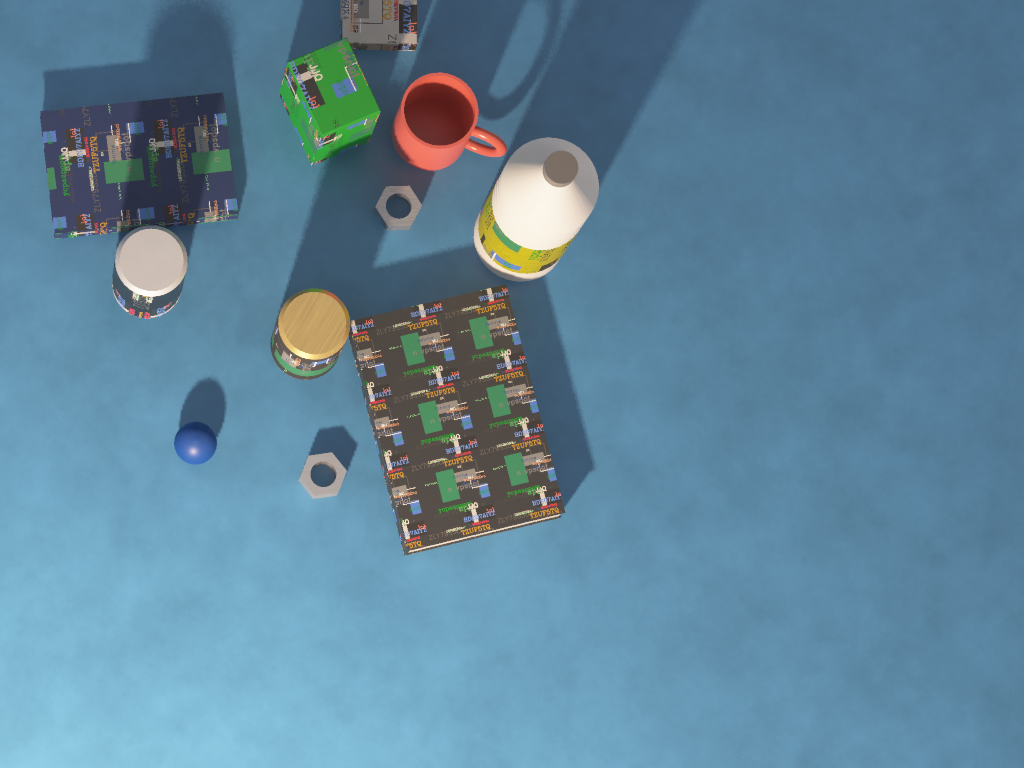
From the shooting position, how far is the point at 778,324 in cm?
413.5

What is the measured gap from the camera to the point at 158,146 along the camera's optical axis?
407.0cm

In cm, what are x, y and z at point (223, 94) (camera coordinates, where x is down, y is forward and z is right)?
(-27.2, 408.5, -27.2)

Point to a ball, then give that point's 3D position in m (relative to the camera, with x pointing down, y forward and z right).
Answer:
(195, 443), at (0.055, 4.011, -0.293)

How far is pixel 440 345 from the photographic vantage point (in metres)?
4.058

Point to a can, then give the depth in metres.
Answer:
[149, 271], 3.949 metres

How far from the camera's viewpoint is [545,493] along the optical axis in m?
4.047

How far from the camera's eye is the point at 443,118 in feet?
13.534

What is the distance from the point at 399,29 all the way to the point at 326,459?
0.417 m

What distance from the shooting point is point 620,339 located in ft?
13.499

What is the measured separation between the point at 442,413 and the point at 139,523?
30.0cm

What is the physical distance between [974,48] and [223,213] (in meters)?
0.749

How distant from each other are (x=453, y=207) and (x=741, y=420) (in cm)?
34.0

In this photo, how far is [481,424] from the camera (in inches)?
159.45

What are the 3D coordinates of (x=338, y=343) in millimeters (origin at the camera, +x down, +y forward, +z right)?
(-37, 3958, -158)

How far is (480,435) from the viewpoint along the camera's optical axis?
13.282ft
